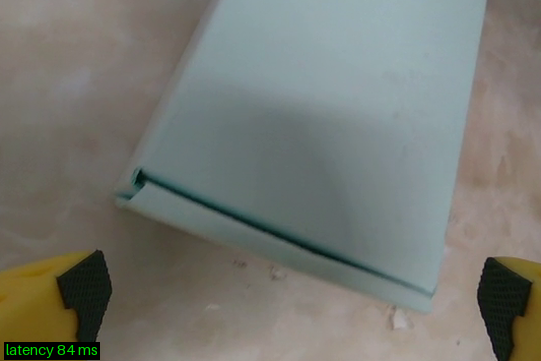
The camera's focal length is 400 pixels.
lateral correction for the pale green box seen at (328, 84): right
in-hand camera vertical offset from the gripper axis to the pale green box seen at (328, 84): up: 3.0 cm
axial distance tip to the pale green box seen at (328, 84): 4.7 cm
